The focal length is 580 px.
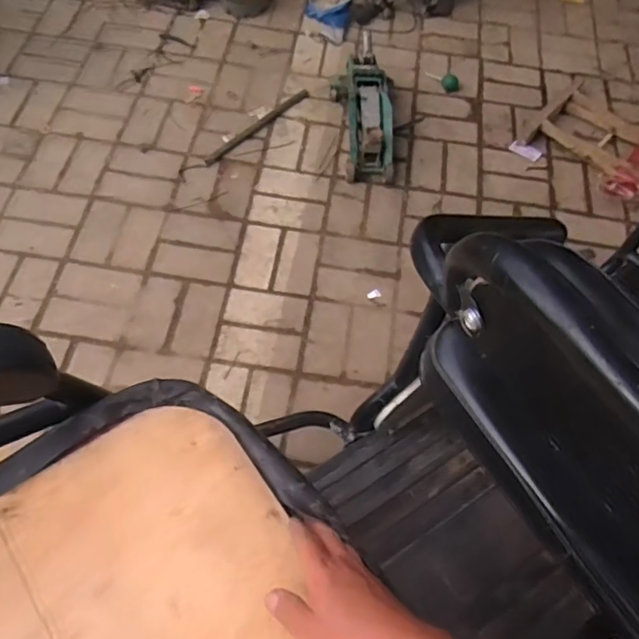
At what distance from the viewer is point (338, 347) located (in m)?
1.31

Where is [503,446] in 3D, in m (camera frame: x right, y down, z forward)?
(0.202, 0.139, 0.636)

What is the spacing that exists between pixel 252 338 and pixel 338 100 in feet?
2.59

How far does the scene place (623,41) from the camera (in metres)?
1.90

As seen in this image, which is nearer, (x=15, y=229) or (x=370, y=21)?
(x=15, y=229)

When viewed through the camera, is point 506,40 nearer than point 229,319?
No

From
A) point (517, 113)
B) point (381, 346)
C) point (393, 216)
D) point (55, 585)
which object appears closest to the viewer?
point (55, 585)

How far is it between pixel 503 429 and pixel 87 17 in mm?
1831

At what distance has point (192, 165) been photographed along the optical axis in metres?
1.54

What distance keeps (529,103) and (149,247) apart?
1.20 metres

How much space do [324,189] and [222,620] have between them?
3.957ft

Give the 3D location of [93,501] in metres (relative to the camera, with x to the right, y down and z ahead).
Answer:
(-0.203, 0.164, 0.522)

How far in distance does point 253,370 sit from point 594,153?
1121 mm

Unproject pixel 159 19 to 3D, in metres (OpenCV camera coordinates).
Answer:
(-0.500, -0.940, 1.815)

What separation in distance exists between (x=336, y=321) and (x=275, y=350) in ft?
0.53

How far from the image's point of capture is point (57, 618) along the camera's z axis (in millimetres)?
479

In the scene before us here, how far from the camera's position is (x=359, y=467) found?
98.2cm

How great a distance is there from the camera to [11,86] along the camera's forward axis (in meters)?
1.61

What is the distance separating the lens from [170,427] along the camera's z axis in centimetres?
56.3

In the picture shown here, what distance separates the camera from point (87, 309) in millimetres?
1309

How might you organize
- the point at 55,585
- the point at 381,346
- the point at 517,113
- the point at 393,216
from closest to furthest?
the point at 55,585, the point at 381,346, the point at 393,216, the point at 517,113

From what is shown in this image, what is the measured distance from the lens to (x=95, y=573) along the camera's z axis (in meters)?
0.49

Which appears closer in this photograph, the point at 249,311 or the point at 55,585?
the point at 55,585
